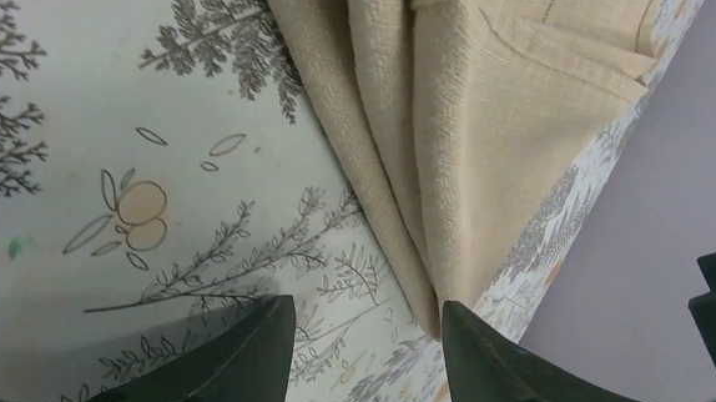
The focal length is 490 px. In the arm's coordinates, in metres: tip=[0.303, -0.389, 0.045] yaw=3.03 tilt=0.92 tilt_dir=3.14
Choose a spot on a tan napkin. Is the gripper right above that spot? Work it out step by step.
Tan napkin: at (543, 63)
Where the gripper would land: (310, 275)
Error right in the image ≈ 0.123 m
Error up in the image ≈ 0.033 m
Image right, in the arm's axes = (cos(yaw), sin(yaw)) = (cos(3.03), sin(3.03)) = (-0.994, 0.111)
Image up, in the arm's axes = (-sin(yaw), cos(yaw)) = (-0.111, -0.994)
Move = error right * image right + error up * image up = 0.123 * (-0.994, 0.111) + 0.033 * (-0.111, -0.994) = (-0.126, -0.019) m
Target = tip + move = (0.303, -0.389) + (-0.126, -0.019) = (0.177, -0.408) m
Length of the move = sqrt((-0.126)^2 + (-0.019)^2) = 0.127 m
Lined up (within 0.02 m)? 0.127 >= 0.02, so no
